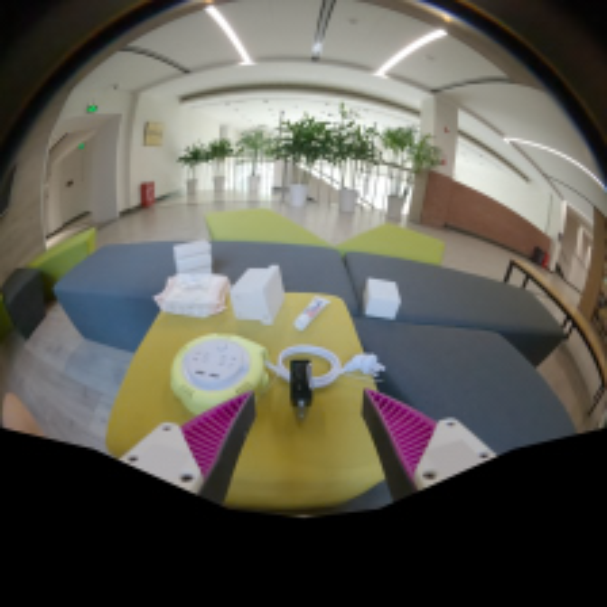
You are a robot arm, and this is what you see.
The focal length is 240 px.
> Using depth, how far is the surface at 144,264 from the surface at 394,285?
867 mm.
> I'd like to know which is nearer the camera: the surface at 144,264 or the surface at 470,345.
The surface at 470,345.
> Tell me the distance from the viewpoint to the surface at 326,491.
219 mm.
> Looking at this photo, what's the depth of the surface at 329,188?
4468 mm.
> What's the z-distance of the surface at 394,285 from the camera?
612 mm.
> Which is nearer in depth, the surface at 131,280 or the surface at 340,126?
The surface at 131,280.
